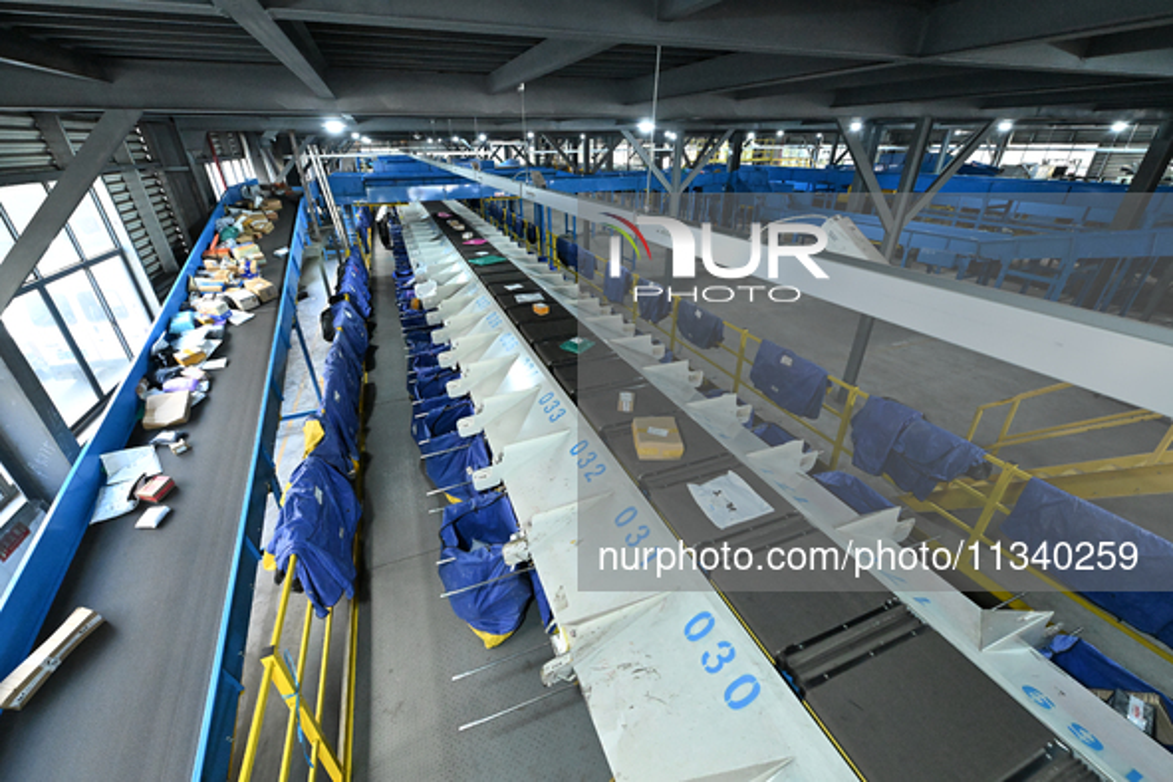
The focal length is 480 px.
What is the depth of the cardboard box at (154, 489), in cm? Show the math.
Opposite edges: (133, 493), (175, 485)
Actual size ≈ 28.9 cm
Size in the image = √((175 − 133)² + (493 − 485)²) = 43 px
Distance = focal length × actual size / size in the image = 480 × 28.9 / 43 = 322.6 cm
